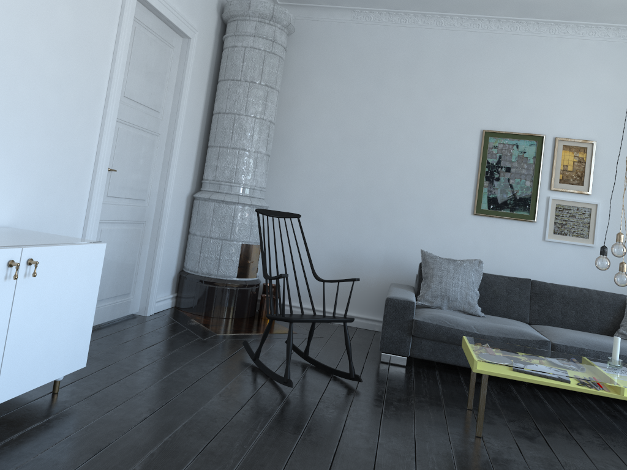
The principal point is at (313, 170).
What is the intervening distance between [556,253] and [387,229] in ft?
5.05

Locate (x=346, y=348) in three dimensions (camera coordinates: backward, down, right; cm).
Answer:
(-341, 112, 21)

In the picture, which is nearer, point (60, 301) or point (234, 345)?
point (60, 301)

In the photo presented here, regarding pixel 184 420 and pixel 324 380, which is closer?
pixel 184 420

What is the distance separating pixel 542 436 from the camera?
2.92 metres

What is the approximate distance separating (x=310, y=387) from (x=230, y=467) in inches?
44.7

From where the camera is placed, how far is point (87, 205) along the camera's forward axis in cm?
346

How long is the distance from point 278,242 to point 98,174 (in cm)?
226

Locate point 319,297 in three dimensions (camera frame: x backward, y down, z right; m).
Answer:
(-5.25, 1.23, 0.06)

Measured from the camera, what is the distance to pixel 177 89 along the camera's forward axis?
180 inches

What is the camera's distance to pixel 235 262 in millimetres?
4807

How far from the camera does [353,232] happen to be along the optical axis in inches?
207

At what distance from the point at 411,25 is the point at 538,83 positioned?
133 centimetres

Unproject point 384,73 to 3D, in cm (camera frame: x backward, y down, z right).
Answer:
(-536, -97, 71)

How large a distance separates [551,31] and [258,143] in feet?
9.73

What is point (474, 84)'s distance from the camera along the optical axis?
520 centimetres

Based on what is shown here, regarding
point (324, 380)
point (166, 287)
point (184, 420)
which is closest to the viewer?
point (184, 420)

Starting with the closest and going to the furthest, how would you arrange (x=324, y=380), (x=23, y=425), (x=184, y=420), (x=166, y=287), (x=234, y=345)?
1. (x=23, y=425)
2. (x=184, y=420)
3. (x=324, y=380)
4. (x=234, y=345)
5. (x=166, y=287)

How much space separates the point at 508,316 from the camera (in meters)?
4.51

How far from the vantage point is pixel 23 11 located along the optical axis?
8.95 feet

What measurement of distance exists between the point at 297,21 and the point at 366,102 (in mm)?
1134

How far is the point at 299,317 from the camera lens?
3.27 metres

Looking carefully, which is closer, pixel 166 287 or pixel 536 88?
pixel 166 287
